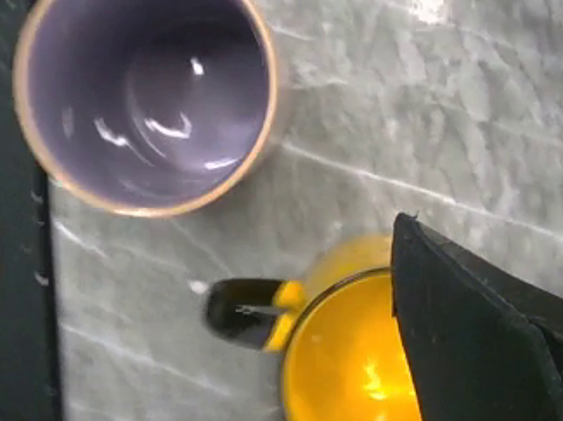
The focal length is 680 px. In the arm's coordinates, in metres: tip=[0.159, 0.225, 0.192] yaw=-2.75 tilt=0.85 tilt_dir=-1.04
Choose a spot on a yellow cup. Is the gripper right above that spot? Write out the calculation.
Yellow cup: at (349, 394)
Spot straight below the gripper: (266, 172)
Offset right in the picture ~ 0.040 m
Offset up in the picture ~ -0.098 m
Picture right, in the arm's axes = (cos(yaw), sin(yaw)) = (cos(-2.75), sin(-2.75)) = (-0.924, -0.382)
Picture up, in the arm's axes = (-sin(yaw), cos(yaw)) = (0.382, -0.924)
Move = offset right * picture right + offset up * picture up = 0.040 * (-0.924, -0.382) + (-0.098) * (0.382, -0.924) = (-0.074, 0.075) m
Goal = tip + move = (0.159, 0.225) + (-0.074, 0.075) = (0.085, 0.300) m
Length of the move = sqrt((-0.074)**2 + 0.075**2) = 0.105 m
Lined up (within 0.02 m)? 0.105 >= 0.02, so no
